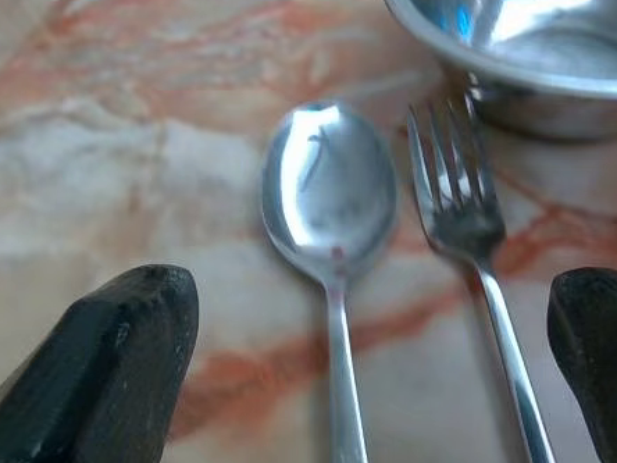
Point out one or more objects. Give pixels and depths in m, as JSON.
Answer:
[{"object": "spoon", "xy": [332, 238], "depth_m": 0.161}]

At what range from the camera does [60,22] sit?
29.2 cm

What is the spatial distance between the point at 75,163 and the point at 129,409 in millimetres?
166

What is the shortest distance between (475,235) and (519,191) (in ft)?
0.077

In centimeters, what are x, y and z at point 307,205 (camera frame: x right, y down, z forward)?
(0.0, -0.8, 16.4)

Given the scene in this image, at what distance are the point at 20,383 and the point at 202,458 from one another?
0.081m

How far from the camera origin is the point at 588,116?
15.5cm

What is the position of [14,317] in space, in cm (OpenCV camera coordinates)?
(-8.9, 2.6, 17.4)

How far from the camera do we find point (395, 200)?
17.2cm

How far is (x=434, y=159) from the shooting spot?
0.182m

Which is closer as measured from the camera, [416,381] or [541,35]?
[416,381]

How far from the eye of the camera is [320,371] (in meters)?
0.146

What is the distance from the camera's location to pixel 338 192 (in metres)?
0.167

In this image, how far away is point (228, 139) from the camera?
212 millimetres

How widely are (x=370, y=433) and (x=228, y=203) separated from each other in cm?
9.0

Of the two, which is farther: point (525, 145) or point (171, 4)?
point (171, 4)

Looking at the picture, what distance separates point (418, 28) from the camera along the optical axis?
0.166 m

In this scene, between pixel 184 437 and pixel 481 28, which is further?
pixel 481 28
